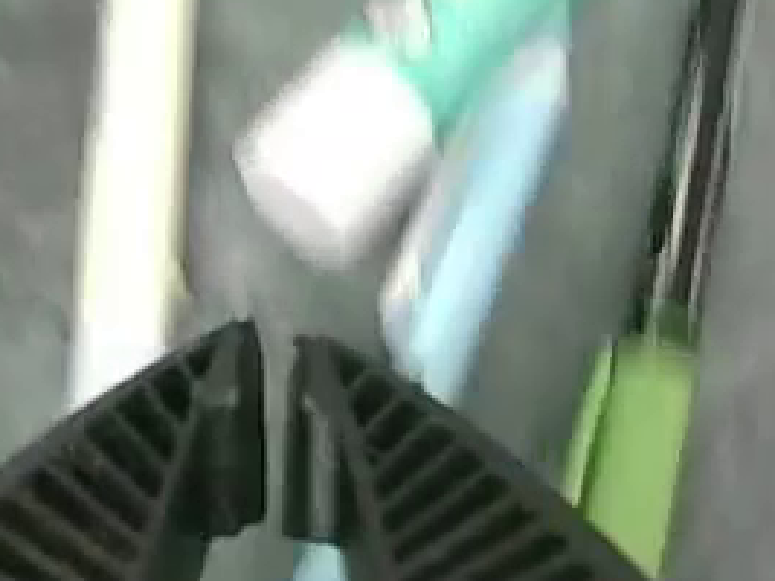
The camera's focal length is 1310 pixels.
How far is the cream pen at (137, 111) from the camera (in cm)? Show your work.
Actual size ≈ 1.4 cm
Endpoints: (90, 109), (189, 115)
Size in the image = √((189 − 90)² + (115 − 109)²) = 99 px
Distance from the camera = focal length × actual size ÷ size in the image = 1310 × 1.4 ÷ 99 = 18.5 cm
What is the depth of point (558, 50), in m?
0.207
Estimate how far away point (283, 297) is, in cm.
18.7
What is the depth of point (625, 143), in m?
0.212
